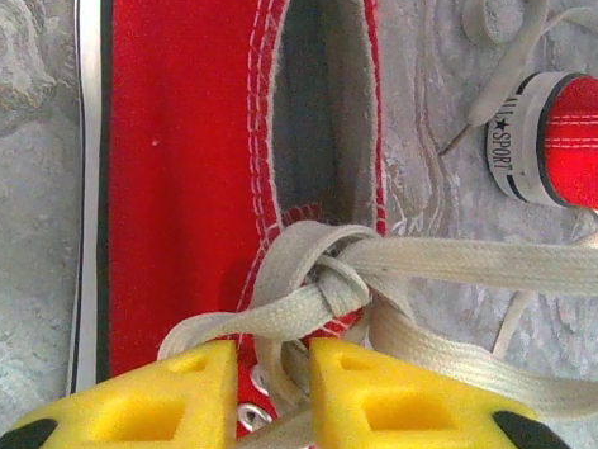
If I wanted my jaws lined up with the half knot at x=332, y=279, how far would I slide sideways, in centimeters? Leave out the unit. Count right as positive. 1.1
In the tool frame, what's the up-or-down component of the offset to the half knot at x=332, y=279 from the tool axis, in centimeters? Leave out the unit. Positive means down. -1.9
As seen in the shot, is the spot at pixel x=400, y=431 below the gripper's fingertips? yes
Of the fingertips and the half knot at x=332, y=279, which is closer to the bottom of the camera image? the fingertips
